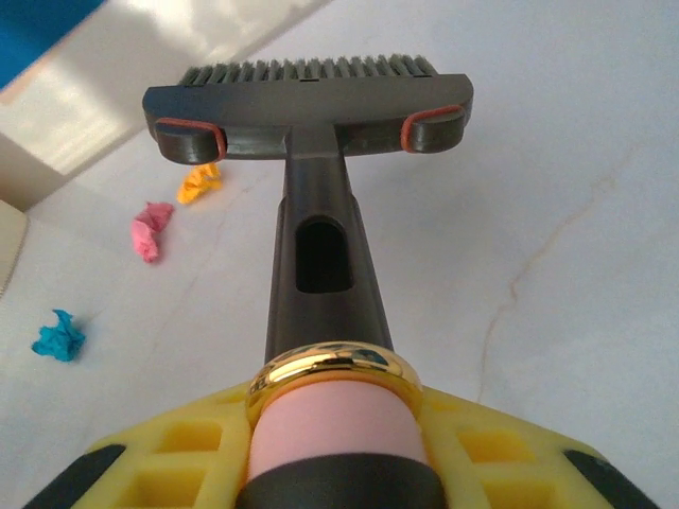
[INFO] viewer distance to the point at (193, 436): 2.8 inches
[INFO] the point at (305, 175)-to-point at (395, 49) depth gap: 10.1 inches
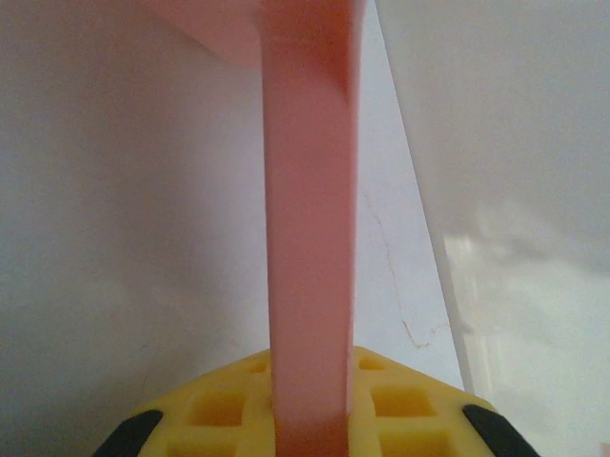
[INFO] viewer distance to the point at (504, 129): 9.0 inches
[INFO] the point at (133, 367)-to-point at (236, 138) depth gap: 1.0 inches
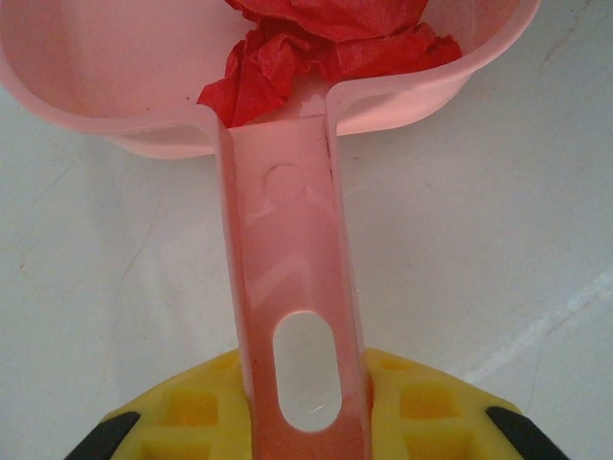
[INFO] viewer distance to the point at (539, 178): 4.8 inches
[INFO] the point at (26, 37)-to-point at (523, 158) depth gap: 0.9 inches
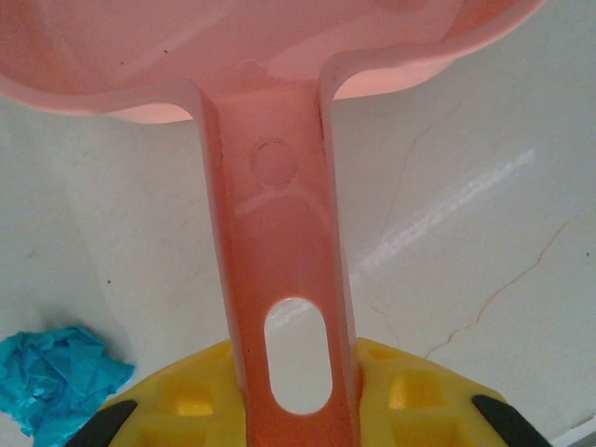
[INFO] viewer distance to the point at (575, 326): 5.7 inches
[INFO] the point at (278, 252)-to-point at (183, 39) depth gap: 1.3 inches
